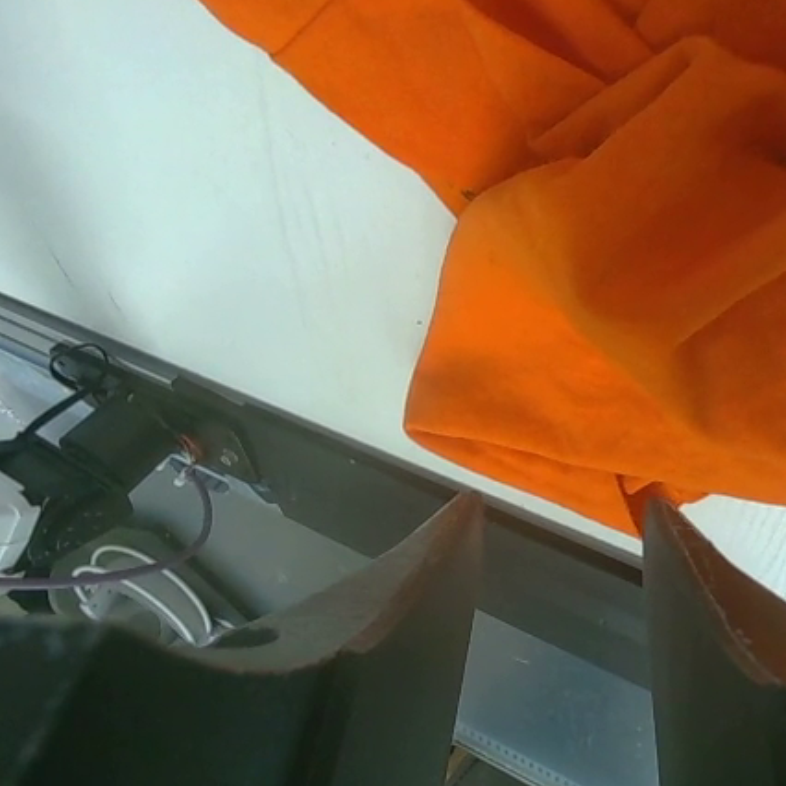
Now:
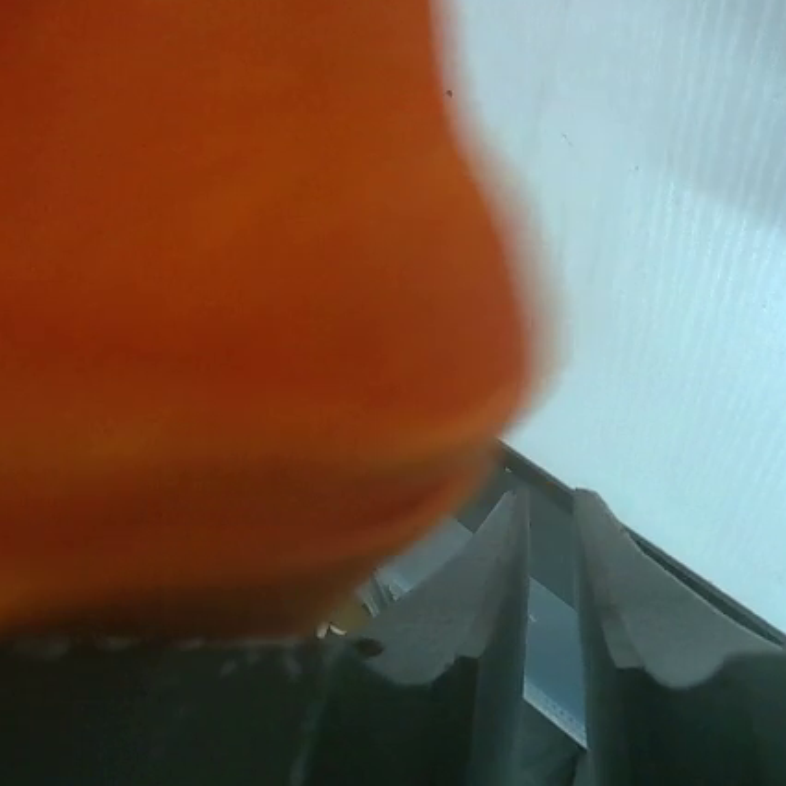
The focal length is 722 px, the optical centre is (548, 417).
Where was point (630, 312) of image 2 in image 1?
[359, 251]
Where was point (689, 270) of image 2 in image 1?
[377, 198]
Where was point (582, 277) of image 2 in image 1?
[319, 235]
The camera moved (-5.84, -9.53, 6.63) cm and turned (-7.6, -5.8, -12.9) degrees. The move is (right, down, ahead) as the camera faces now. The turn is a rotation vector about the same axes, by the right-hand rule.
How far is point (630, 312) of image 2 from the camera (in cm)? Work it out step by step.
Match in image 1: (359, 251)
Lens distortion: small
Without the rotation = (359, 251) rotated by (7.6, 5.8, 12.9) degrees = (482, 120)
Disparity in y = 120 - 312 = -192 px
Pixels from centre = 120 - 417 = -297 px
Depth = (focal length * move down - pixels from centre * move ahead) / disparity = (722 * (-9.53) - (-297) * 6.63) / (-192) = (-6880.66 - (-1969.11)) / (-192) = -4911.55 / (-192) = 25.6 cm
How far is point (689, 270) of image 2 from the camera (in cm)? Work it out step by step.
Match in image 1: (377, 198)
Lens distortion: small
Without the rotation = (377, 198) rotated by (7.6, 5.8, 12.9) degrees = (511, 67)
Disparity in y = 67 - 270 = -203 px
Pixels from centre = 67 - 417 = -350 px
Depth = (focal length * move down - pixels from centre * move ahead) / disparity = (722 * (-9.53) - (-350) * 6.63) / (-203) = (-6880.66 - (-2320.5)) / (-203) = -4560.16 / (-203) = 22.5 cm
